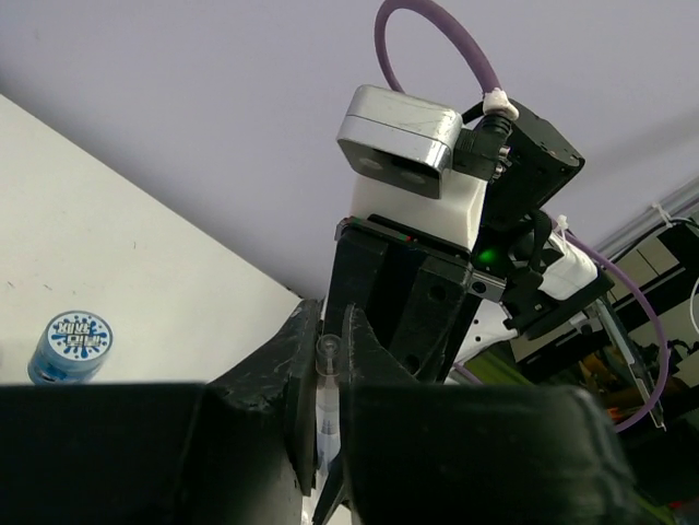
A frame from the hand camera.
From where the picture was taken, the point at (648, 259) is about 295.9 cm away.
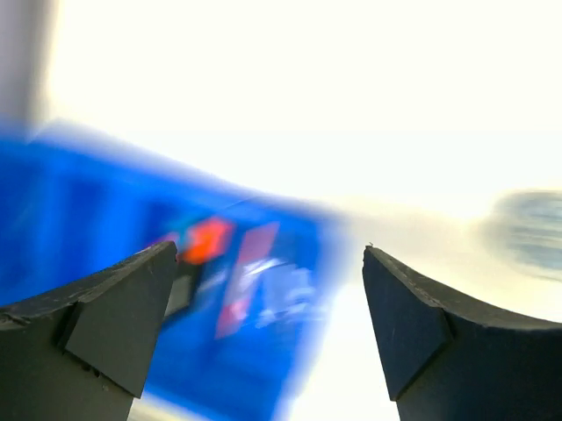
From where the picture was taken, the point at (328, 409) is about 37.5 cm away.
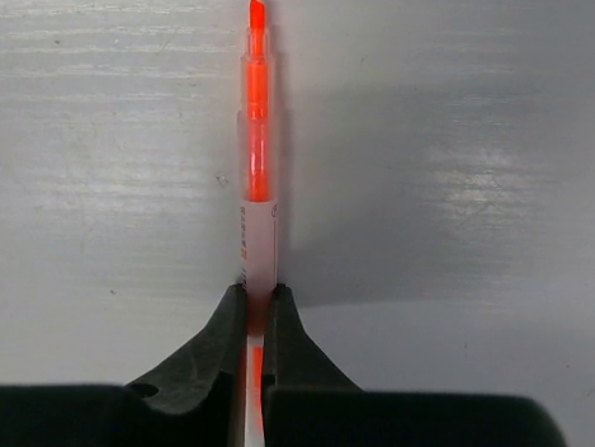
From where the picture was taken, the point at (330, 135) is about 12.4 cm away.
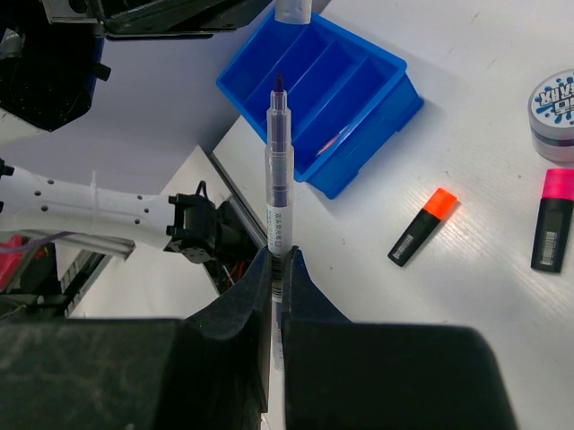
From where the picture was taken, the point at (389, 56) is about 43.9 cm away.
